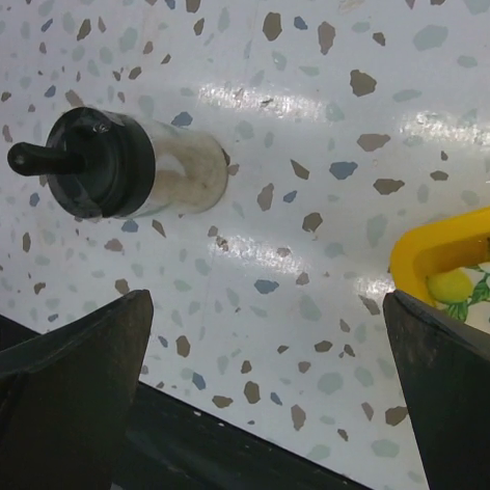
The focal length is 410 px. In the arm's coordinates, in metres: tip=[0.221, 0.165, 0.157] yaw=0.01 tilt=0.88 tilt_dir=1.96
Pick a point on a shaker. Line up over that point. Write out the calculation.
Shaker: pixel (117, 165)
Spot straight below the gripper: (353, 258)
Gap right in the picture ≈ -0.098 m
Gap up in the picture ≈ 0.056 m
Picture right, in the arm's axes = (cos(yaw), sin(yaw)) = (cos(0.01), sin(0.01)) = (1.000, 0.010)
Picture up, in the arm's axes = (-sin(yaw), cos(yaw)) = (-0.010, 1.000)
Move = gap right * picture right + gap up * picture up = -0.098 * (1.000, 0.010) + 0.056 * (-0.010, 1.000) = (-0.099, 0.055) m
Target = tip + move = (0.221, 0.165) + (-0.099, 0.055) = (0.122, 0.220) m
Length of the move = sqrt((-0.099)^2 + 0.055^2) = 0.113 m
Lined up before moving (within 0.02 m)? 0.113 >= 0.02, so no
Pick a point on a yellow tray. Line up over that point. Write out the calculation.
Yellow tray: pixel (452, 243)
Spot straight below the gripper: (353, 258)
Gap right in the picture ≈ 0.062 m
Gap up in the picture ≈ 0.016 m
Picture right, in the arm's axes = (cos(yaw), sin(yaw)) = (cos(0.01), sin(0.01)) = (1.000, 0.010)
Picture up, in the arm's axes = (-sin(yaw), cos(yaw)) = (-0.010, 1.000)
Move = gap right * picture right + gap up * picture up = 0.062 * (1.000, 0.010) + 0.016 * (-0.010, 1.000) = (0.062, 0.017) m
Target = tip + move = (0.221, 0.165) + (0.062, 0.017) = (0.283, 0.182) m
Length of the move = sqrt(0.062^2 + 0.017^2) = 0.064 m
Lined up before moving (within 0.02 m)? 0.064 >= 0.02, so no
